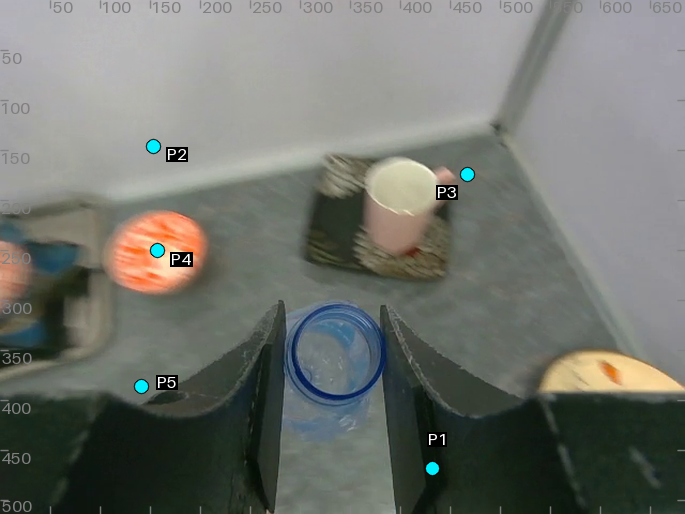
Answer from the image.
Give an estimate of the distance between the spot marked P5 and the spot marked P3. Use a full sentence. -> The spot marked P5 and the spot marked P3 sit about 548mm from each other.
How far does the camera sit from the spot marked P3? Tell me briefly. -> The depth of the spot marked P3 is 661mm.
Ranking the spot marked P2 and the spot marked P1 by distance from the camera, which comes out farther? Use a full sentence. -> Comparing the spot marked P2 with the spot marked P1, the object at greater depth is the spot marked P2.
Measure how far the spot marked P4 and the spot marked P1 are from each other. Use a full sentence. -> The Euclidean distance from the spot marked P4 to the spot marked P1 measures 566mm.
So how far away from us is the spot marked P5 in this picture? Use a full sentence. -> Looking through the camera, the spot marked P5 is about 499mm away.
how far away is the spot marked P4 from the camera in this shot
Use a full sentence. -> The estimated depth of the spot marked P4 from the camera is 566mm.
